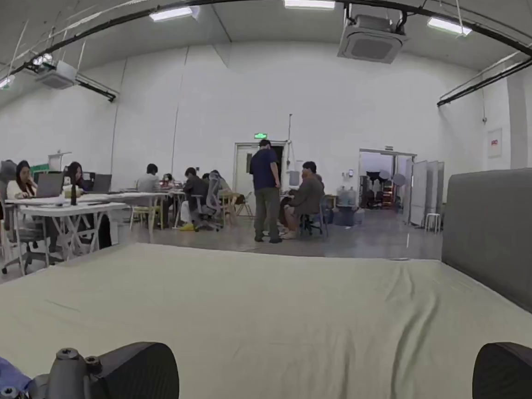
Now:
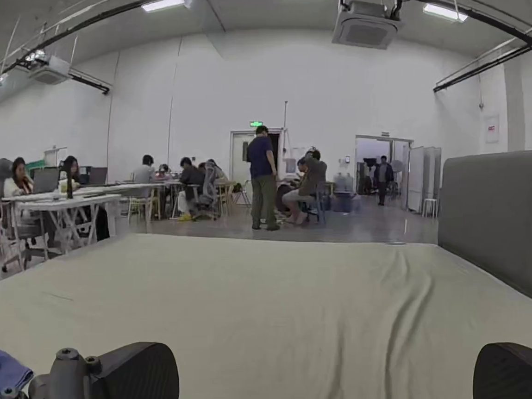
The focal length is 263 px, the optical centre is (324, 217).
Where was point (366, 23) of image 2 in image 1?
[371, 37]
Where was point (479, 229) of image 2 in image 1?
[484, 245]
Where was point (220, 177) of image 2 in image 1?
[224, 188]
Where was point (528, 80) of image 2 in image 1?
[531, 94]
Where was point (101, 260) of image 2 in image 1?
[103, 268]
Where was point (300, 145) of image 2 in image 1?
[302, 158]
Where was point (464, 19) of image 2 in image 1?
[468, 33]
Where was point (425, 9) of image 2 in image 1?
[430, 23]
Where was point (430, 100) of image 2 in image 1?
[434, 114]
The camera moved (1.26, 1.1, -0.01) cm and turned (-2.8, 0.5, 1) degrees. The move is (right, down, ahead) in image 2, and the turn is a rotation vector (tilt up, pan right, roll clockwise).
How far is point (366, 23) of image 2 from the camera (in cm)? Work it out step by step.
In image 1: (371, 37)
Lens distortion: too large to triangulate
Depth by eye ≈ 330.2 cm
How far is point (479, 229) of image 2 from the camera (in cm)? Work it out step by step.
In image 1: (484, 245)
Lens distortion: too large to triangulate
Depth by eye ≈ 104.2 cm
